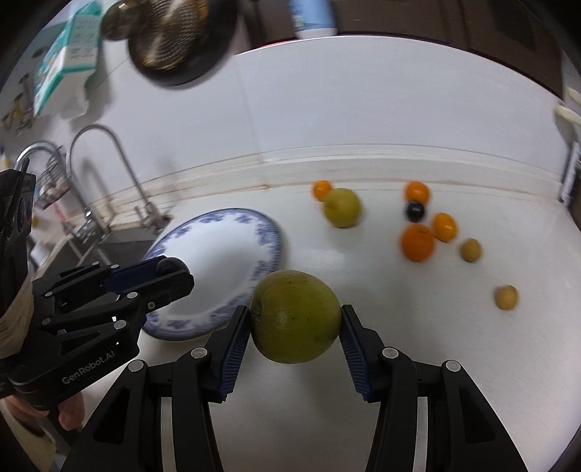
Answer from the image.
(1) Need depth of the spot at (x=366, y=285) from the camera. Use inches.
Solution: 8.3 inches.
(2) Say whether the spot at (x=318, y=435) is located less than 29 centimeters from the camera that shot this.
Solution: Yes.
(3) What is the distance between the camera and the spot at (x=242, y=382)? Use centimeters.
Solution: 16.2 centimeters.
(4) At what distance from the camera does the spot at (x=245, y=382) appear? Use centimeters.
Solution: 16.1 centimeters.
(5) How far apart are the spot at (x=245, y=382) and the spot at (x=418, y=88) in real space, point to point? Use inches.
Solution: 16.8 inches.
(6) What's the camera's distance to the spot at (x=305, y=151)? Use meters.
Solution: 0.349 meters.
